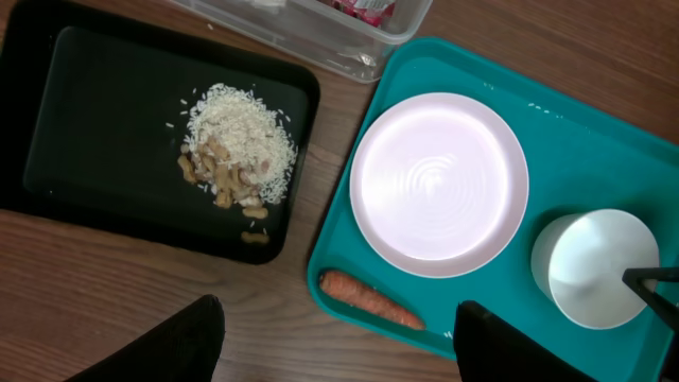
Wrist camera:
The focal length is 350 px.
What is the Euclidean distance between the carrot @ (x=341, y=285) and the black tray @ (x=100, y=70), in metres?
0.316 metres
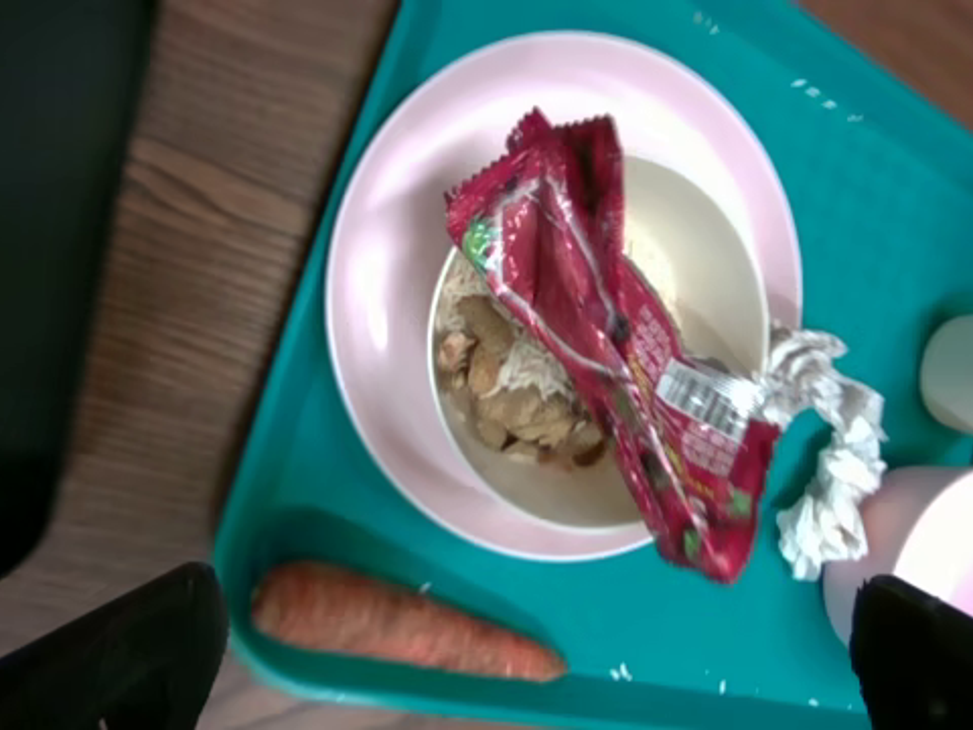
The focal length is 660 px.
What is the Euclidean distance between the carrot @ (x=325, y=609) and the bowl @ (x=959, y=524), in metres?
0.293 metres
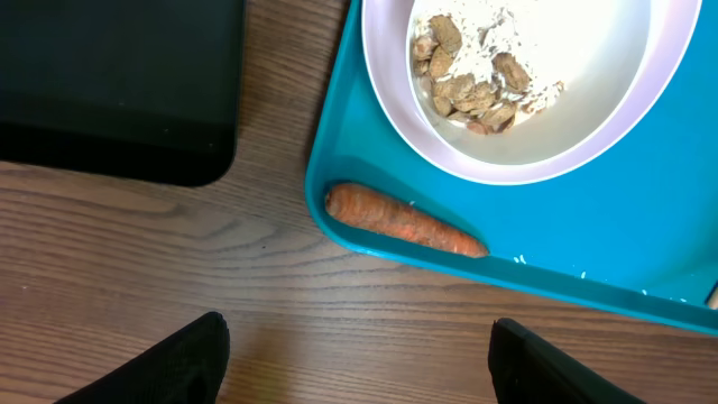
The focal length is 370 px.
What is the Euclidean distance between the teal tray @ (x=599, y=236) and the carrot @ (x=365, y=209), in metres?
0.188 metres
